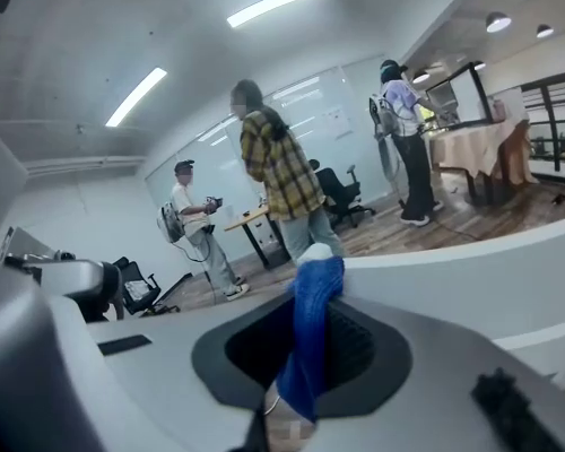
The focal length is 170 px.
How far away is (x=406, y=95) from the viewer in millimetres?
976

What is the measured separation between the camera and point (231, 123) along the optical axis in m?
2.576

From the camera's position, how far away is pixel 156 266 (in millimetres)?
3064

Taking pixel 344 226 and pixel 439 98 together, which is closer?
pixel 439 98

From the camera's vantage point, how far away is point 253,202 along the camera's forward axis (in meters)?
2.929

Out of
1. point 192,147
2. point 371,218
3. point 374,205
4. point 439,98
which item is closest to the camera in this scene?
point 439,98

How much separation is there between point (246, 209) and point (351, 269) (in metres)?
2.950

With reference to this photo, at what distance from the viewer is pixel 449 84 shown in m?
0.720

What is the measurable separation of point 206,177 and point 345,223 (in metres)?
2.524

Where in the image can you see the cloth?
(312,328)

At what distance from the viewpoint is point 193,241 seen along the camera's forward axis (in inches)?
69.56

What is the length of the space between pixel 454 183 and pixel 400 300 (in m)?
2.695

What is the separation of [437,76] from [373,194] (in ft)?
15.200

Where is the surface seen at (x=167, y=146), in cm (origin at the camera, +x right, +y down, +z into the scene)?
(-231.1, -148.6, 288.0)

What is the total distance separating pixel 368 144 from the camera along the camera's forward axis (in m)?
2.306

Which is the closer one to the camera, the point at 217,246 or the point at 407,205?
the point at 407,205

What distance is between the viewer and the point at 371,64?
72.59 inches

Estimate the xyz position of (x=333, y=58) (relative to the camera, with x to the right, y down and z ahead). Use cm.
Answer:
(75.4, -275.9, 192.9)
